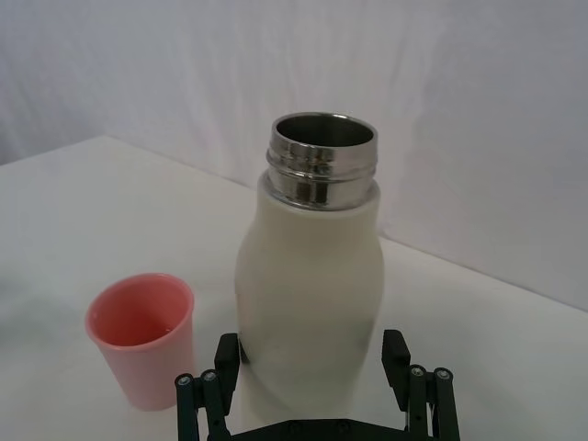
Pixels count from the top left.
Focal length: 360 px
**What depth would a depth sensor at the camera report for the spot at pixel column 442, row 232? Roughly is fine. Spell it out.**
four hundred twenty-three millimetres

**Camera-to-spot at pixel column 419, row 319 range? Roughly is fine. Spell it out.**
three hundred fifty-seven millimetres

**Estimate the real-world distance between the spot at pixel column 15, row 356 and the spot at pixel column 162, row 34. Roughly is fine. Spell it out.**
four hundred twenty-nine millimetres

